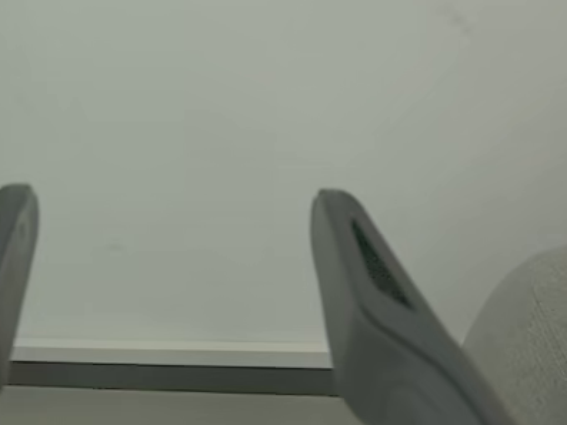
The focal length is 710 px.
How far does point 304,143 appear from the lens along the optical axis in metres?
0.691

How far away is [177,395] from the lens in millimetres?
832

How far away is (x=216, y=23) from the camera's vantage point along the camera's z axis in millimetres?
638

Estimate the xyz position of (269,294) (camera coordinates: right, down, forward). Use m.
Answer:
(-0.019, 0.088, 0.776)

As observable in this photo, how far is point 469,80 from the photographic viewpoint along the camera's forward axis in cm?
65.8

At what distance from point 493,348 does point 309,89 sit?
30.7 cm

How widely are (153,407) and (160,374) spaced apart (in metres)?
0.038

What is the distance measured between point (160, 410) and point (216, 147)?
32.4 cm

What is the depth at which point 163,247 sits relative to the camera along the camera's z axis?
0.753 metres

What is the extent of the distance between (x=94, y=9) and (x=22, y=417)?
19.02 inches

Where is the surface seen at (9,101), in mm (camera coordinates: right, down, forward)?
(-280, -113, 679)

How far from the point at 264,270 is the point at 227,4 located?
28.5 centimetres

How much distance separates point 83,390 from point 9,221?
803 millimetres

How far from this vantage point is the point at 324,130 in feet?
2.244

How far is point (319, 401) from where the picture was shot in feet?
2.692

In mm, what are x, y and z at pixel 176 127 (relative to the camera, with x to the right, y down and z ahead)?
(-108, -85, 687)

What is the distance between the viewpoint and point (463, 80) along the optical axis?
0.658 meters

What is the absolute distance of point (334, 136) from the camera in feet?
2.251
